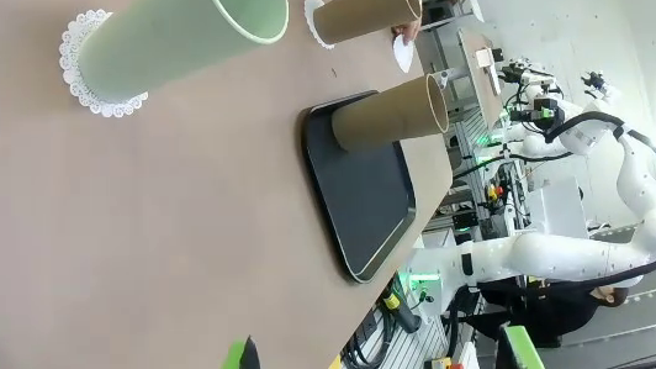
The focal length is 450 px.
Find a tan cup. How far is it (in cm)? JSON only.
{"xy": [406, 111], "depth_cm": 59.7}
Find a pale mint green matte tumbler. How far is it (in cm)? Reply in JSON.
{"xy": [213, 4], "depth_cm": 22.6}
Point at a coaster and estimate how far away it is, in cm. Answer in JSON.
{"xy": [83, 27], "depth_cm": 30.1}
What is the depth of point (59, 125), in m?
0.274
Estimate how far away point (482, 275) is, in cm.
112.1
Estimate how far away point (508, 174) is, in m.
2.988
